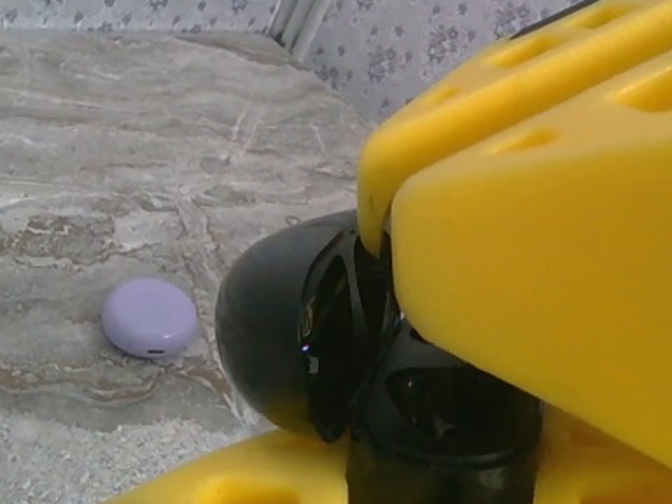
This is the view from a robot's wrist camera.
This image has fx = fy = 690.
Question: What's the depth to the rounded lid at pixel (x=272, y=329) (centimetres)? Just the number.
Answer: 7.0

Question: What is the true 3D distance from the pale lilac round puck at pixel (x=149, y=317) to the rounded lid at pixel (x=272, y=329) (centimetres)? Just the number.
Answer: 33.3

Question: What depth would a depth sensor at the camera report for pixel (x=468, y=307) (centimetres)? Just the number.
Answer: 6.3

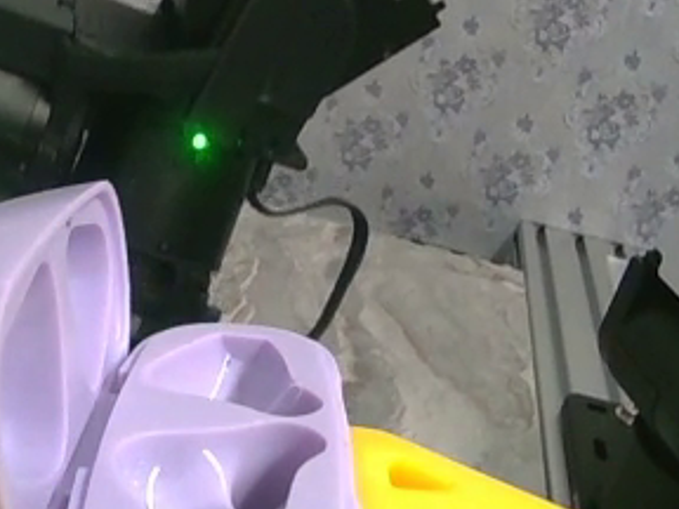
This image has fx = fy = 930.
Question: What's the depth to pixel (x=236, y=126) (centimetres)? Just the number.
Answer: 25.9

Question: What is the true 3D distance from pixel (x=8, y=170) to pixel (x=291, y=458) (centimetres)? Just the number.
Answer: 20.9

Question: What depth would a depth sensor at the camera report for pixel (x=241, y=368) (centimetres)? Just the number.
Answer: 9.3

